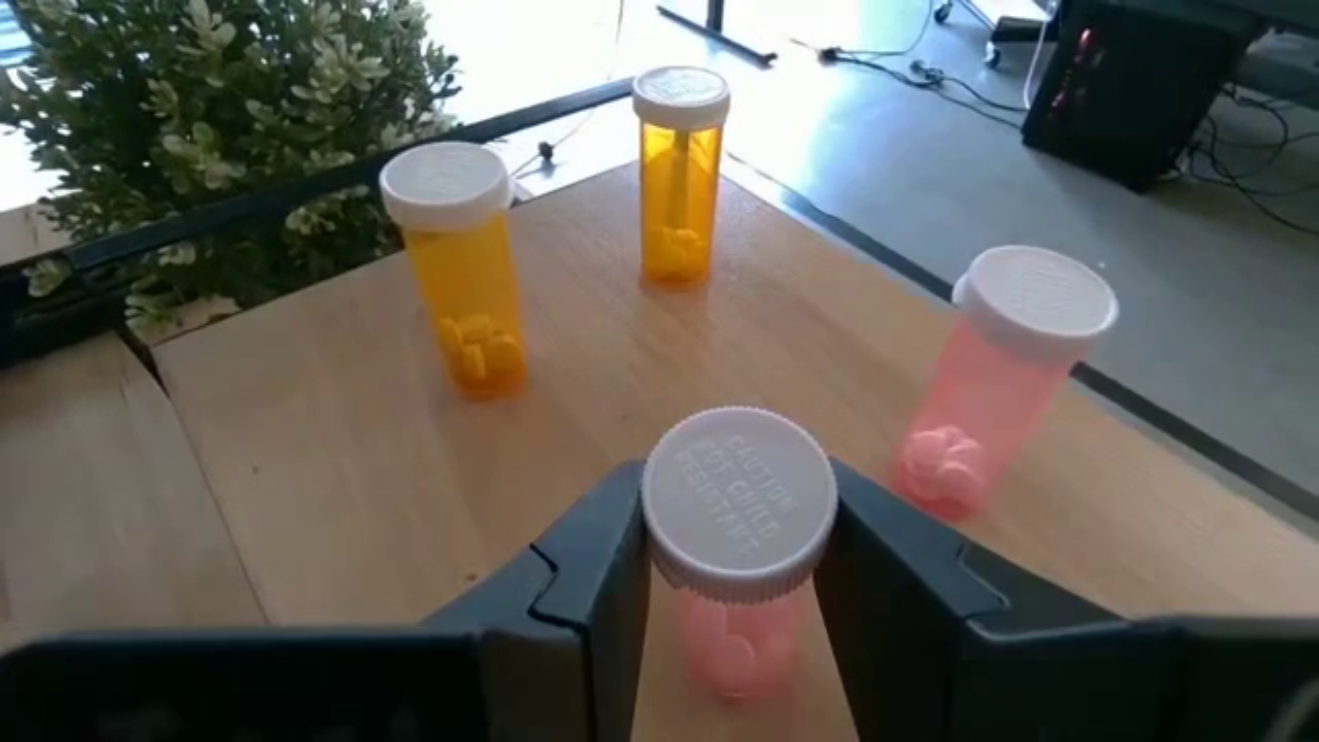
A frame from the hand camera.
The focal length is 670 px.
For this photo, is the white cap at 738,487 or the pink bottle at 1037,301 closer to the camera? white cap
